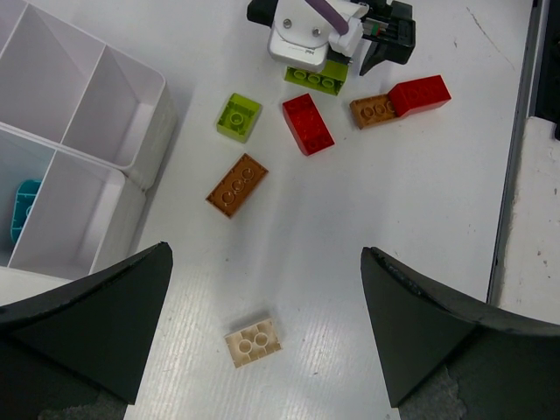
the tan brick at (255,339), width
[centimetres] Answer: Somewhere near 3 centimetres.
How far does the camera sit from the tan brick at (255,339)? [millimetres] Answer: 316 millimetres from the camera.
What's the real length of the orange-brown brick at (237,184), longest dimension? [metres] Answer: 0.06 metres end to end.
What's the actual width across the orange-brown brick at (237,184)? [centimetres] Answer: 3 centimetres, roughly.
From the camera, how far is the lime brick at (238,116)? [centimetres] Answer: It's roughly 36 centimetres from the lens.
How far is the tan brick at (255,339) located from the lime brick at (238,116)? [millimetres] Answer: They're about 222 millimetres apart.
